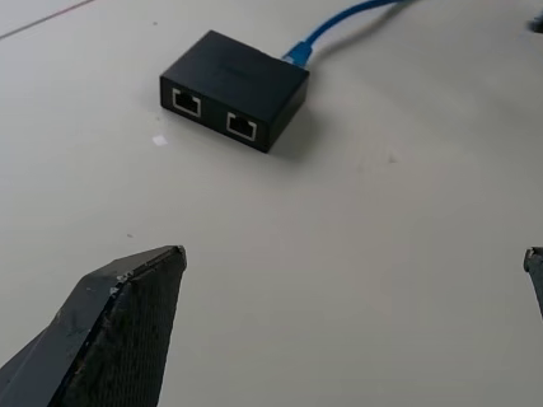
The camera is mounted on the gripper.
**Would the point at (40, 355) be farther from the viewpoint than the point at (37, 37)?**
nope

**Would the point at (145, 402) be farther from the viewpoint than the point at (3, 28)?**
nope

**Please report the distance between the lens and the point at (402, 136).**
around 23.9 cm

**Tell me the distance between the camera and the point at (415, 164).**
around 22.8 cm

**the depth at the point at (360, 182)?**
around 21.8 cm

